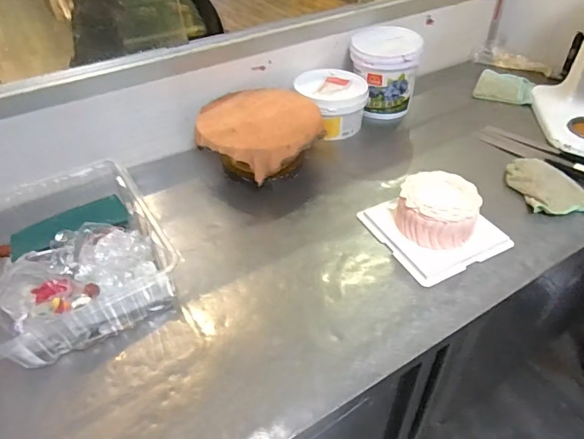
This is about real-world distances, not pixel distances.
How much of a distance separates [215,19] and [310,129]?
1832mm

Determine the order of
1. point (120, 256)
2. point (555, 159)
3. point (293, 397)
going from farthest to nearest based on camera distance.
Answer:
1. point (555, 159)
2. point (120, 256)
3. point (293, 397)

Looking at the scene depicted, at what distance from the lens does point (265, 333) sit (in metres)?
0.74

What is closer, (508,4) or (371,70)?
(371,70)

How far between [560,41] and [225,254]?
123.9 centimetres

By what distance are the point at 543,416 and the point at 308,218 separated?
99.7 cm

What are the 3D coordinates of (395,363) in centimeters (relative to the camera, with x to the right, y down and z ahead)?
(16.5, 22.7, 67.4)

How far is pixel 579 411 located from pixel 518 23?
1.25 m

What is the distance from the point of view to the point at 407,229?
838 millimetres

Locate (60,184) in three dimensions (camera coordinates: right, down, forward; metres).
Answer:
(-0.475, -0.072, 0.888)

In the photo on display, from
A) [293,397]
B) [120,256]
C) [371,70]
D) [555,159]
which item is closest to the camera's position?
[293,397]

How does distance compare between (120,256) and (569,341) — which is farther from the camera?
(569,341)

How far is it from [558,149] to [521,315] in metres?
0.52

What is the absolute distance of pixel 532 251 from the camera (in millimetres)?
837

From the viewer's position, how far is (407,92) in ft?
3.86

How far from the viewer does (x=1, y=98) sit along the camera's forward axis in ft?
2.95

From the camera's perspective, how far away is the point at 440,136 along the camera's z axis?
1.16 m

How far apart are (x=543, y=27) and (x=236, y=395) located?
1434mm

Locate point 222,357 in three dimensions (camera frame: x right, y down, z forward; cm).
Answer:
(-11.5, 22.8, 70.9)

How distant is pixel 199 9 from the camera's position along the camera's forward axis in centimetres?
237.1

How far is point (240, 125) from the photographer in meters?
0.99

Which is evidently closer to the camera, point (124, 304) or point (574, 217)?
point (124, 304)

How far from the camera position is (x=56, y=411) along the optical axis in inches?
24.87
